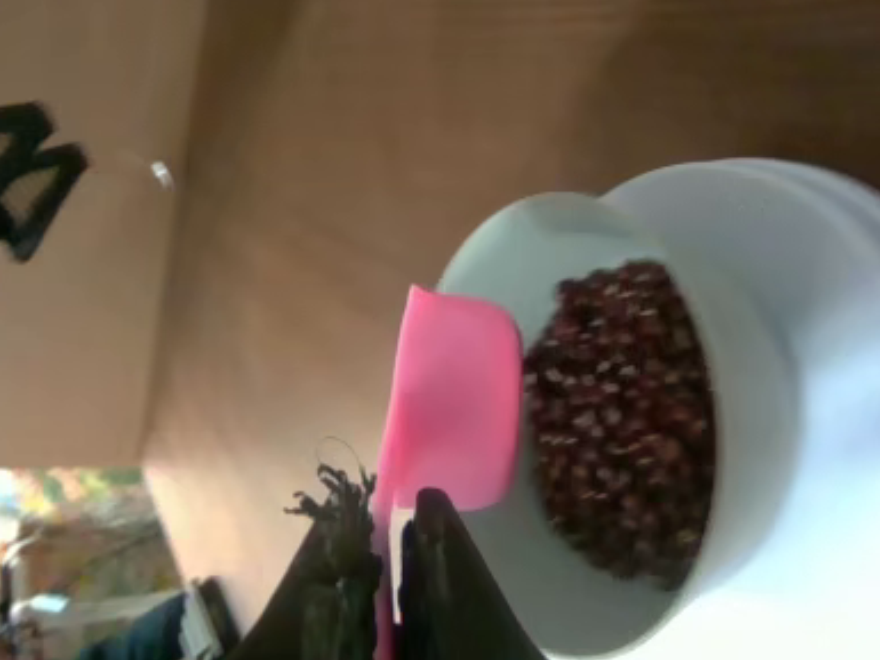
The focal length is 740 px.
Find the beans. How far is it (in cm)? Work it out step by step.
Location: (620, 414)
Edges: (598, 270), (645, 573)
Apparent span = sqrt((645 - 598)^2 + (573 - 270)^2) = 307 px
True span ≈ 8.8 cm
Depth = focal length * true span / apparent span = 740 * 8.8 / 307 = 21.2 cm
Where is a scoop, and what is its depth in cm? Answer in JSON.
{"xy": [451, 393], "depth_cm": 10.9}
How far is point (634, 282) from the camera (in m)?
0.221
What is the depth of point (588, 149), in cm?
31.2
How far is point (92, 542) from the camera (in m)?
2.460
